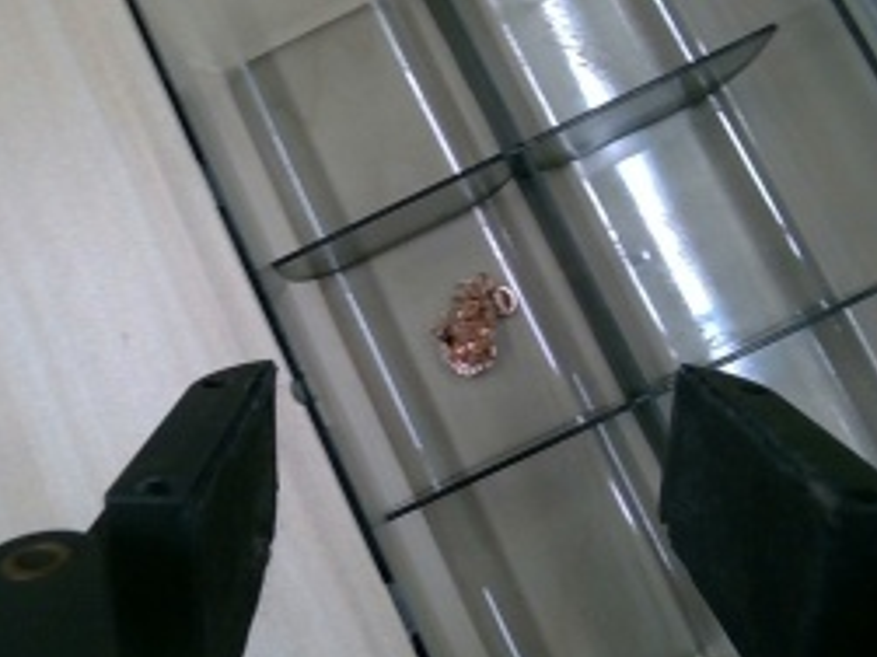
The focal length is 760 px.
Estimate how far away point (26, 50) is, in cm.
20.3
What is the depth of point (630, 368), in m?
0.182
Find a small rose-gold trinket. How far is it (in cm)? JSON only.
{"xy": [473, 323], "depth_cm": 18.5}
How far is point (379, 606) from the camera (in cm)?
18.2
